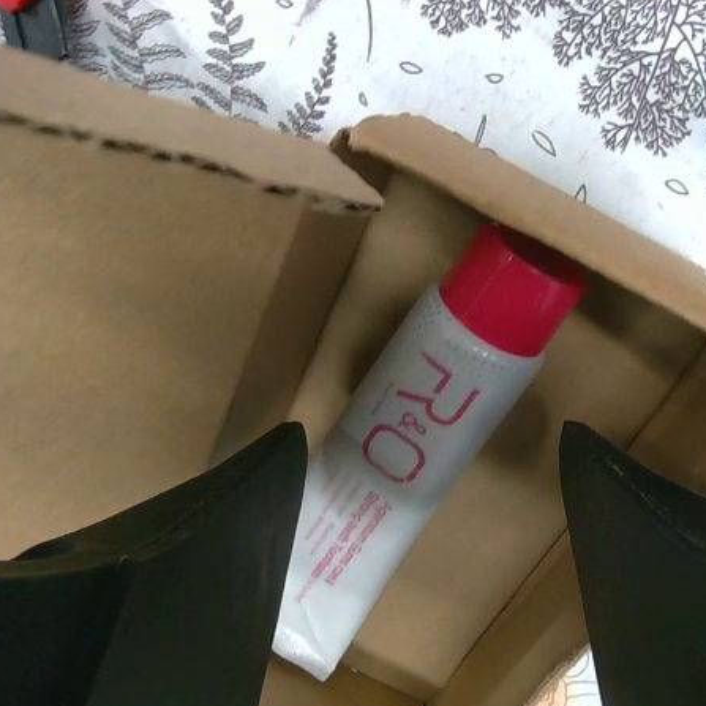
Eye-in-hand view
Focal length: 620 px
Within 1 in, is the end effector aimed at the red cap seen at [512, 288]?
No
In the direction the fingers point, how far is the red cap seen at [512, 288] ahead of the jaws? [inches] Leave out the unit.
0.4
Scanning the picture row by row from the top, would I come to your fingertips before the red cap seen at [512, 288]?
No
